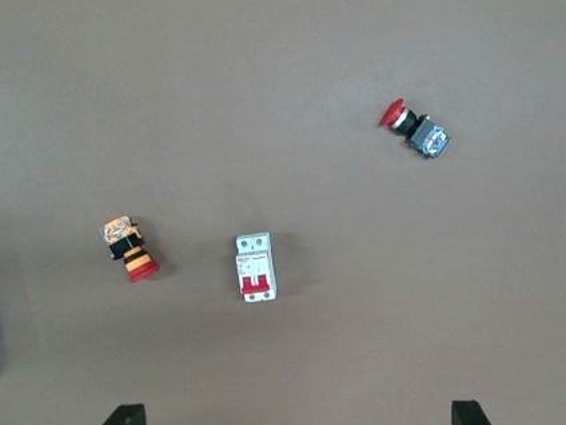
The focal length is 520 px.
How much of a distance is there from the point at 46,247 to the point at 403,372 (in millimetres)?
477

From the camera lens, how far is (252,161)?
2.096 feet

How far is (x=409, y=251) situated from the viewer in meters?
0.641

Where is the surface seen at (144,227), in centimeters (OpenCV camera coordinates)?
(-16.8, 1.9, 65.4)

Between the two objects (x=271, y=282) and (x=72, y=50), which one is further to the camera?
(x=72, y=50)

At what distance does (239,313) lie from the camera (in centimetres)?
66.0

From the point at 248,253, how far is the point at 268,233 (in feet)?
0.182

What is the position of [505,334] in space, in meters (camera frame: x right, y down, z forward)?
(0.290, 0.160, 0.646)

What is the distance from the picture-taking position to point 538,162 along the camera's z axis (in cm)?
62.1

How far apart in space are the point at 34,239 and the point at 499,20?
62.8 cm

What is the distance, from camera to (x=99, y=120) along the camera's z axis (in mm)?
643

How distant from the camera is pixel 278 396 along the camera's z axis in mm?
670

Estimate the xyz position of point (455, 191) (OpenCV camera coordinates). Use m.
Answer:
(0.216, -0.026, 0.630)

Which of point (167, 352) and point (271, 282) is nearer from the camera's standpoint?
point (271, 282)

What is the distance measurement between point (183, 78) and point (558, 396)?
2.079ft

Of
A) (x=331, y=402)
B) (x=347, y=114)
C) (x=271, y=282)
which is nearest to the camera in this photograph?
(x=271, y=282)

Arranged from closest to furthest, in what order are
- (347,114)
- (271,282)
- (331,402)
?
1. (271,282)
2. (347,114)
3. (331,402)

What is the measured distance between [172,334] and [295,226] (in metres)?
0.208

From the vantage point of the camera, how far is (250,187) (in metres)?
0.643

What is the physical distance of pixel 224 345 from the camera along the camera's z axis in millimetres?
665

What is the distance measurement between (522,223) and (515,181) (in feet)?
0.182

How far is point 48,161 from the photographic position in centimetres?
65.1
